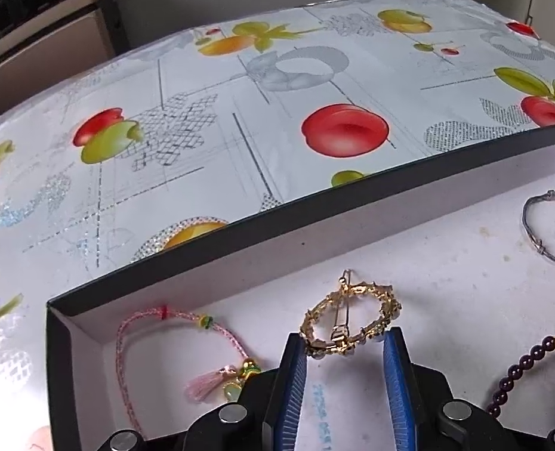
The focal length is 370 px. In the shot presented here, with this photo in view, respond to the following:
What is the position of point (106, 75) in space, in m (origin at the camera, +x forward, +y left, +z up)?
(0.370, 0.205, 0.173)

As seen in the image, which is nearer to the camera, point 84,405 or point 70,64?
point 84,405

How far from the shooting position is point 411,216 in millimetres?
158

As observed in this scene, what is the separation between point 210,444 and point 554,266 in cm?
16.4

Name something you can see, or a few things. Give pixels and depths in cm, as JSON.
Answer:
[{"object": "gold clip", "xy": [350, 315], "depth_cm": 14.1}]

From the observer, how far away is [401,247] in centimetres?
15.8

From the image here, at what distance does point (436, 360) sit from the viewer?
123mm

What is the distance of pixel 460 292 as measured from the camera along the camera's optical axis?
14.0 centimetres

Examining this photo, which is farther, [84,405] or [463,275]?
[463,275]

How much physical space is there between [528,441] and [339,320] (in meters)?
0.088

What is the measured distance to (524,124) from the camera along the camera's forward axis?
0.696 ft

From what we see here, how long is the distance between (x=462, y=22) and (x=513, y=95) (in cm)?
17.9

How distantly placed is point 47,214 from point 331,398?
0.746ft

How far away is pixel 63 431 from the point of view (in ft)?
0.319

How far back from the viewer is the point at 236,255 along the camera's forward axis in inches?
5.60

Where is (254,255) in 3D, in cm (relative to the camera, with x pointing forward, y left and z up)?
(14.5, 0.9, -1.2)

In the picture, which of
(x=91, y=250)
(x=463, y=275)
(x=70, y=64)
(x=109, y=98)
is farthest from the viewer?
(x=70, y=64)

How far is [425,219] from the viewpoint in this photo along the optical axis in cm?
16.2
